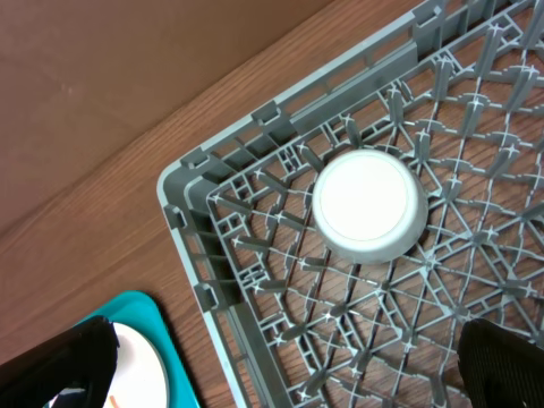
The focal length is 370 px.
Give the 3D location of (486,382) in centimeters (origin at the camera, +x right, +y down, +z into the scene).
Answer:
(4.9, 4.1, 8.1)

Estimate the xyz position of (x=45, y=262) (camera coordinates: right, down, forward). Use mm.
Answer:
(-359, 93, 596)

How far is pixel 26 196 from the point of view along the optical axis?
58.9cm

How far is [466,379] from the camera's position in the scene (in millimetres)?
91

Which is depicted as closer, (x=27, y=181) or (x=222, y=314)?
(x=222, y=314)

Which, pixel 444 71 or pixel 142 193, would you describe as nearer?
pixel 444 71

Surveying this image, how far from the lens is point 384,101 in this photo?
0.43 meters

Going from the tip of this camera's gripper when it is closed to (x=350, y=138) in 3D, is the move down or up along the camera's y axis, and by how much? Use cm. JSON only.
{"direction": "up", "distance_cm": 10.6}

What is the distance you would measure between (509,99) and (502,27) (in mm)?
100

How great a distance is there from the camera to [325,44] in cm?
48.9

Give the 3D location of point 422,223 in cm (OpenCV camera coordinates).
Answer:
(14.2, 1.9, 34.1)

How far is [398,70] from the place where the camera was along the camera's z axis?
41.3 centimetres

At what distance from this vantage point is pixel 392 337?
1.270 feet

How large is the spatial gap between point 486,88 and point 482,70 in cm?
2.3

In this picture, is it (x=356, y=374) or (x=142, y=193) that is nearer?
(x=356, y=374)

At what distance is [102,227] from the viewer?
568 millimetres

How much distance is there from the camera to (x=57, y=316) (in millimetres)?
567

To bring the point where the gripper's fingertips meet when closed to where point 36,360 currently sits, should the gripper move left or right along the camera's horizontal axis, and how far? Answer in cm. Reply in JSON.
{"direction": "left", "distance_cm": 4.8}

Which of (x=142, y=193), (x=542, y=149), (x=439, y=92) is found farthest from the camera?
(x=142, y=193)

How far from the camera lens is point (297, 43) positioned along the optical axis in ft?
1.66

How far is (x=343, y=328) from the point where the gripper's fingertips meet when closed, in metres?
0.34

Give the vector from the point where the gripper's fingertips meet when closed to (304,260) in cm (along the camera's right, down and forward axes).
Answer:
(3.2, 2.6, 30.4)

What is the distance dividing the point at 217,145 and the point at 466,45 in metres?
0.31

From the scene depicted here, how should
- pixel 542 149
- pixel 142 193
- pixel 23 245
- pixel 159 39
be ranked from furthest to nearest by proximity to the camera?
pixel 23 245 → pixel 142 193 → pixel 159 39 → pixel 542 149

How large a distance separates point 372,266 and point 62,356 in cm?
36.7

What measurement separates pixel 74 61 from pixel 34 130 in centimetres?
12.4

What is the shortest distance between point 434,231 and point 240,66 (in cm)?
34.9
